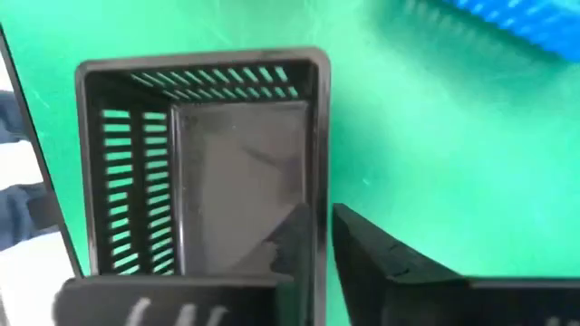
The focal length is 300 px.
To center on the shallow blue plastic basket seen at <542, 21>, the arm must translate right.
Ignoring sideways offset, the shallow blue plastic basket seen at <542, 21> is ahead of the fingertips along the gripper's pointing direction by 0.03 m.
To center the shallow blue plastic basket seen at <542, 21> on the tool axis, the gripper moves 0.09 m to the right and 0.07 m up.
